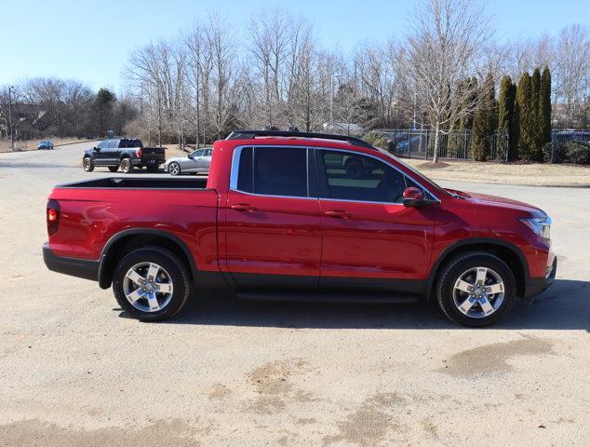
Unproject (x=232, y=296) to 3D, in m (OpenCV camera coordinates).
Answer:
(-0.72, 0.84, 6.05)

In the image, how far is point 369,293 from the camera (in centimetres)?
505

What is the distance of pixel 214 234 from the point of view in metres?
4.92

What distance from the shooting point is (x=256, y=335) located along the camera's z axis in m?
4.88

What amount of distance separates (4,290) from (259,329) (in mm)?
3291

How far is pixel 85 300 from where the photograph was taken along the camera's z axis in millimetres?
5824

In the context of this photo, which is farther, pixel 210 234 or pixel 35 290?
pixel 35 290

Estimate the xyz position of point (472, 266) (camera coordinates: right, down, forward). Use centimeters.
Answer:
(168, 41, 496)

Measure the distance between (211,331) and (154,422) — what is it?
5.17ft

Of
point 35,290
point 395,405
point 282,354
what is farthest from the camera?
point 35,290

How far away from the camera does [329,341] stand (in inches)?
187

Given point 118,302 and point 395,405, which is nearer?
point 395,405

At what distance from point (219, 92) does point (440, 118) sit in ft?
55.3

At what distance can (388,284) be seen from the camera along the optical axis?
4.98m

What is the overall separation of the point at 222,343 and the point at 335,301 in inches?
43.6

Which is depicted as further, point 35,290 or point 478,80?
point 478,80

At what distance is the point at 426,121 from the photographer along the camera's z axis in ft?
167

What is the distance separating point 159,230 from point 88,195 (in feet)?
2.66

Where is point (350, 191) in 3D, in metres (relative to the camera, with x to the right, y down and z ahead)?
(0.52, -0.30, 4.97)

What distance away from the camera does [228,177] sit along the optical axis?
5012 millimetres

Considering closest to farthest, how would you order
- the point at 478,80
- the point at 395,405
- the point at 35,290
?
the point at 395,405
the point at 35,290
the point at 478,80

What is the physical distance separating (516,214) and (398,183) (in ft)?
3.81

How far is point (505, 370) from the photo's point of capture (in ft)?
13.8
